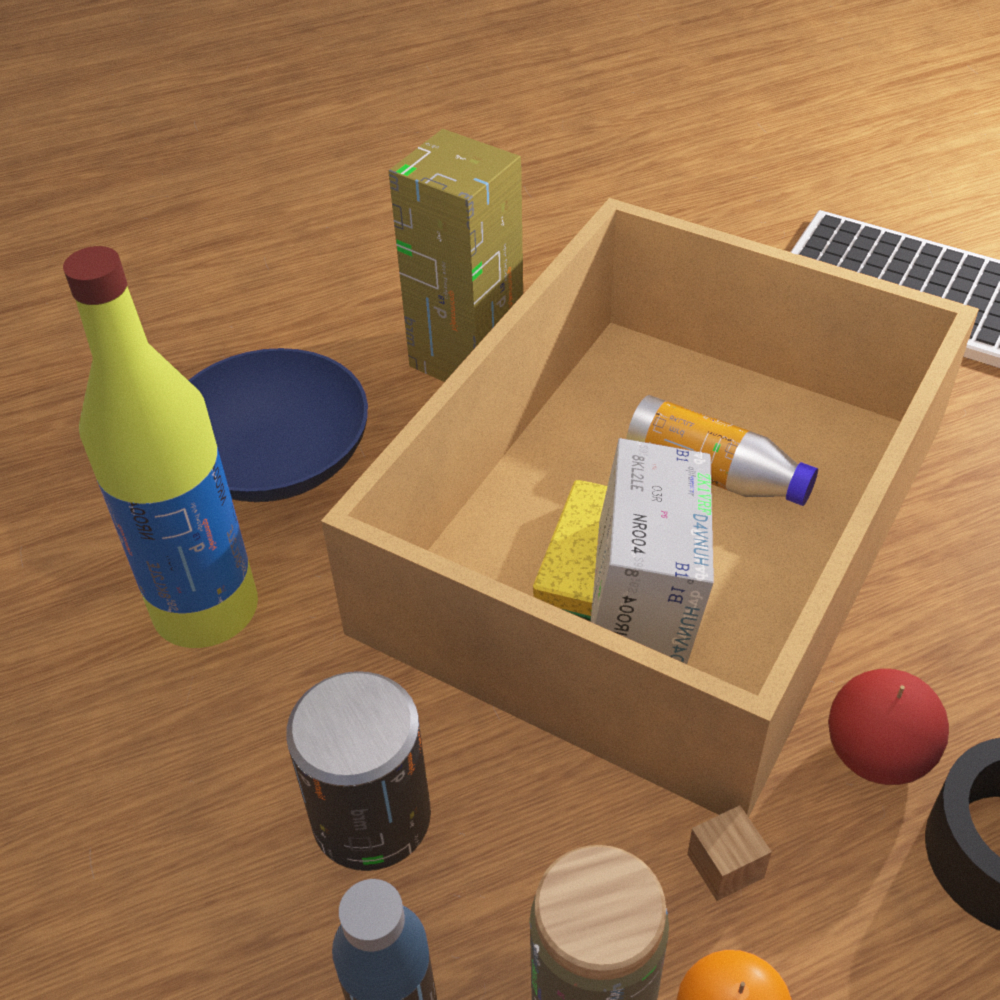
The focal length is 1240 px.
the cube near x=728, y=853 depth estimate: 0.716 meters
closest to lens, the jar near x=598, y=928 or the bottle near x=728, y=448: the jar
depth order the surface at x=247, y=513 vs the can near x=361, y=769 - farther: the surface at x=247, y=513
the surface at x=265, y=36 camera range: 1.460 meters
